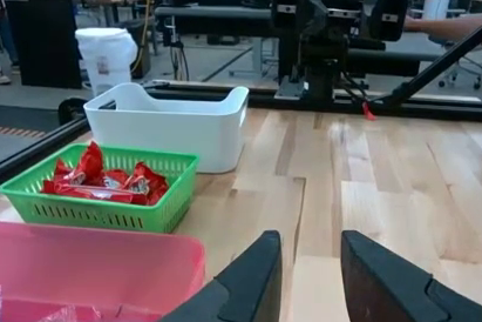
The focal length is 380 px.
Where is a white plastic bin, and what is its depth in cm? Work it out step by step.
Position in the image: (165, 125)
Edge pixels: (91, 125), (242, 130)
Apparent size = sqrt((242 - 91)**2 + (130 - 125)**2) = 151 px
Physical size ~ 18.4 cm
Distance = focal length * physical size / apparent size = 380 * 18.4 / 151 = 46.3 cm
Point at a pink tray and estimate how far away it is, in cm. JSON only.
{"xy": [56, 266], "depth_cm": 27.0}
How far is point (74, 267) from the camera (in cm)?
26.8
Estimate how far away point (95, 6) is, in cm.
450.3
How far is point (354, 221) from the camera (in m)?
0.399
